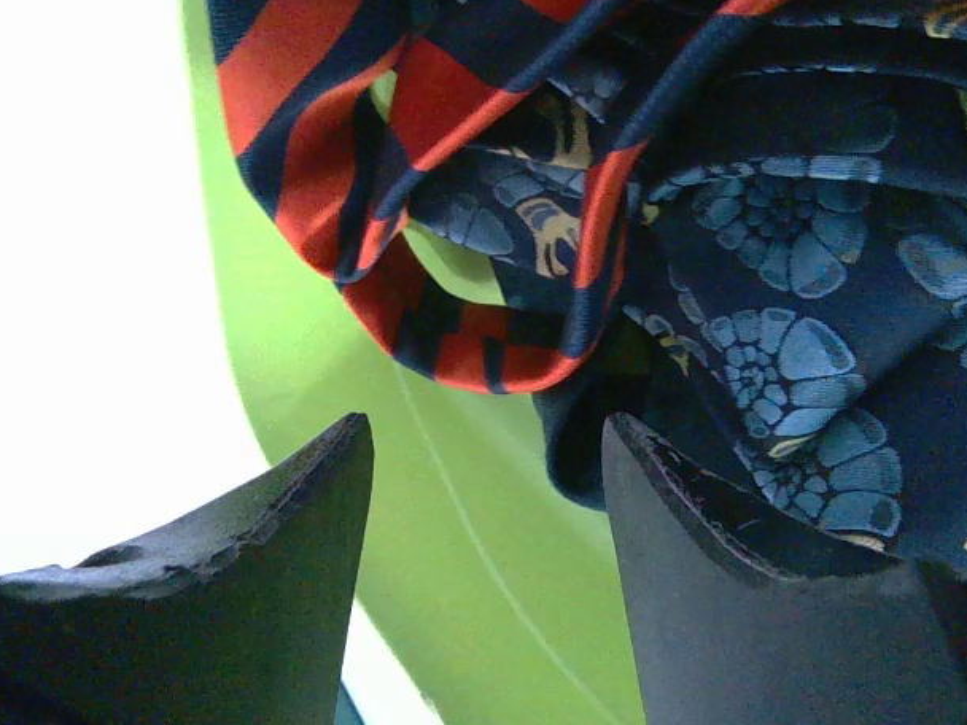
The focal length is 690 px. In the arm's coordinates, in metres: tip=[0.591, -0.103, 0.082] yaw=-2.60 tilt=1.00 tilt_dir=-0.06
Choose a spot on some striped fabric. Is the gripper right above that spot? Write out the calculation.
Striped fabric: pixel (310, 18)
Going straight down, the gripper lands at: (629, 369)
Offset right in the picture: about -0.083 m
Offset up in the picture: about 0.085 m
Picture right, in the arm's axes = (cos(yaw), sin(yaw)) = (cos(-2.60), sin(-2.60)) = (-0.857, -0.516)
Picture up, in the arm's axes = (-sin(yaw), cos(yaw)) = (0.516, -0.857)
Move = offset right * picture right + offset up * picture up = -0.083 * (-0.857, -0.516) + 0.085 * (0.516, -0.857) = (0.115, -0.030) m
New position = tip + move = (0.591, -0.103) + (0.115, -0.030) = (0.706, -0.133) m
Distance to move = sqrt(0.115^2 + (-0.030)^2) = 0.119 m
Lined up (within 0.02 m)? 0.119 >= 0.02, so no
